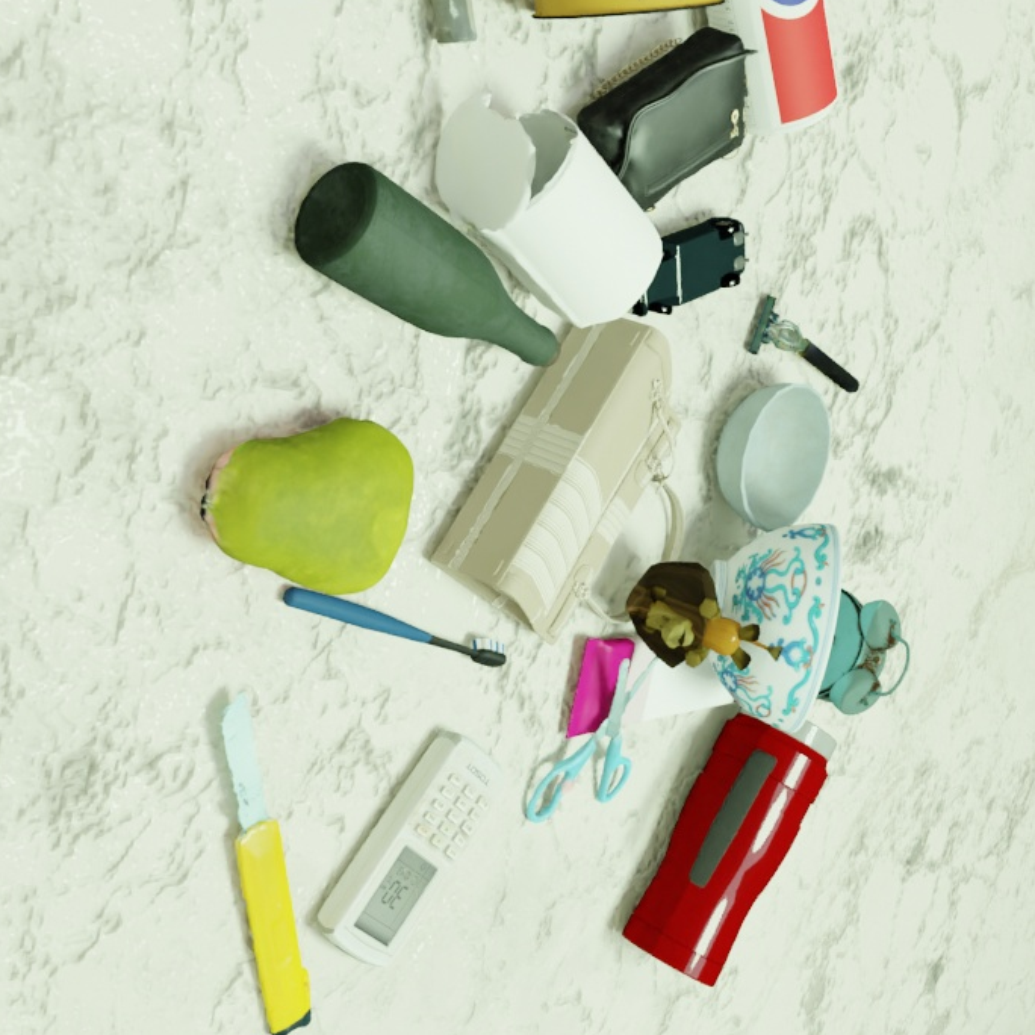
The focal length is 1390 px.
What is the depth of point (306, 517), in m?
0.653
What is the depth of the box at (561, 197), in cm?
72.8
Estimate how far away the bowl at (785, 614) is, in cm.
94.1
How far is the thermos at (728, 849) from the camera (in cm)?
100.9
